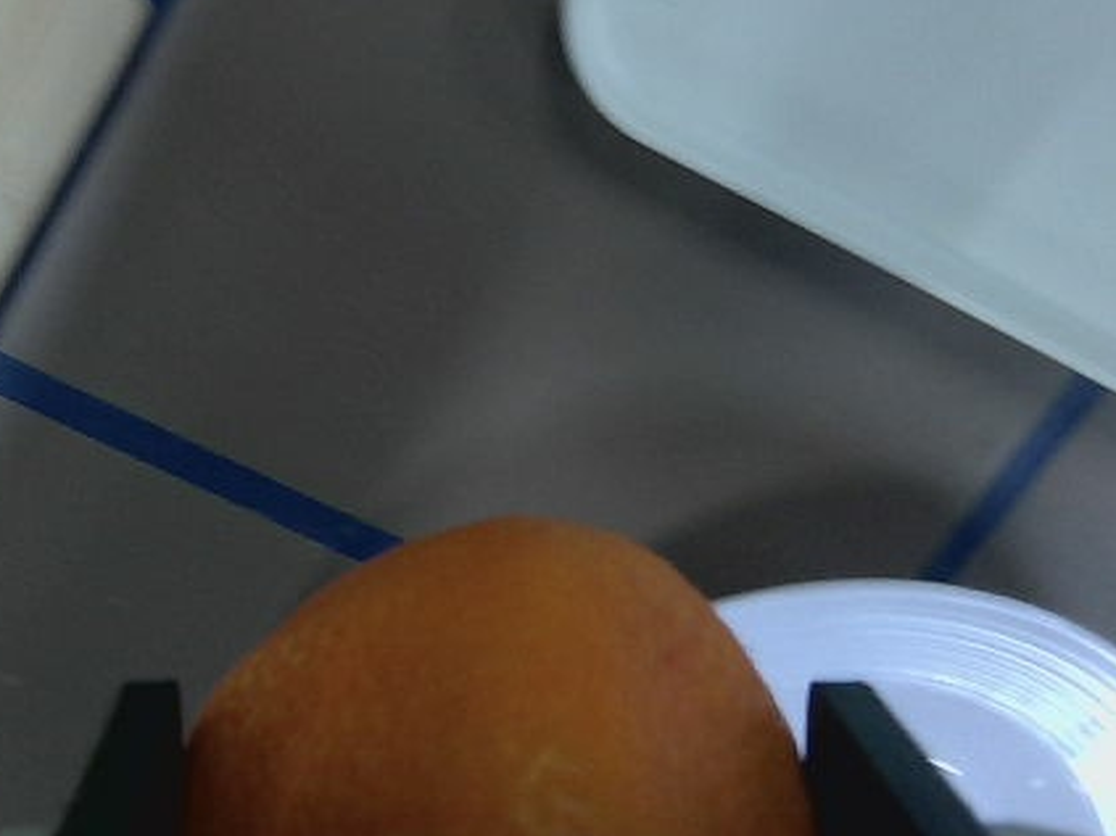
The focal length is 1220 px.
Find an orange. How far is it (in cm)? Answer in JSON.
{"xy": [507, 723], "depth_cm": 14.0}
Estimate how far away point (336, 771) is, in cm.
14.0
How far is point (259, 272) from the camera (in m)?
0.280
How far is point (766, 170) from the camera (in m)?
0.275
